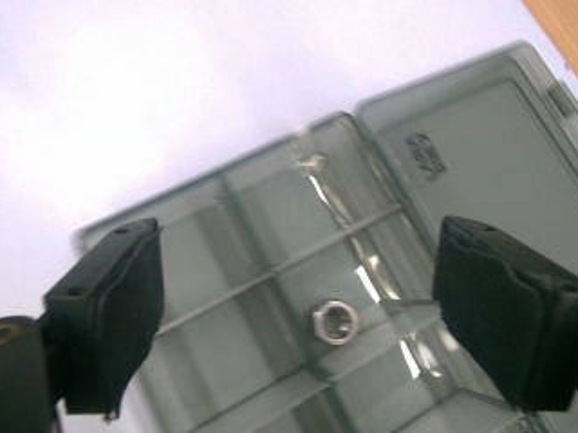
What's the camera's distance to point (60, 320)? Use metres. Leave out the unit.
0.062
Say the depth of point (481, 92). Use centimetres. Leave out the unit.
23.0
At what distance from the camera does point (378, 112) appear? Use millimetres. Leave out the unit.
212
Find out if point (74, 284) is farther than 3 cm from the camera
Yep
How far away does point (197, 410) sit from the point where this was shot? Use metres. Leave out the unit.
0.181
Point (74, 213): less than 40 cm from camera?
Yep
